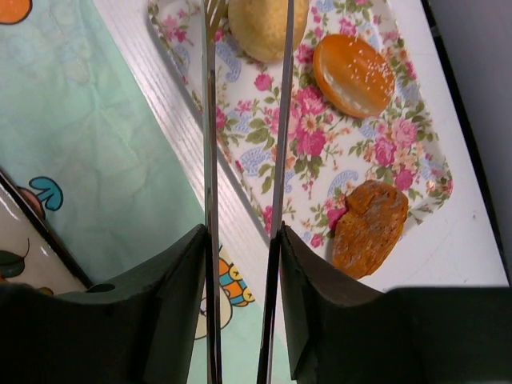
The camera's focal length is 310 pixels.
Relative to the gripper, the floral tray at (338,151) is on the right.
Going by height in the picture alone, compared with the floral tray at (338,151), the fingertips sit lower.
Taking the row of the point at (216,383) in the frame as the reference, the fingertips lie above it.
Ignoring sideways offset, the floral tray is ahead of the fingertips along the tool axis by 142 millimeters.
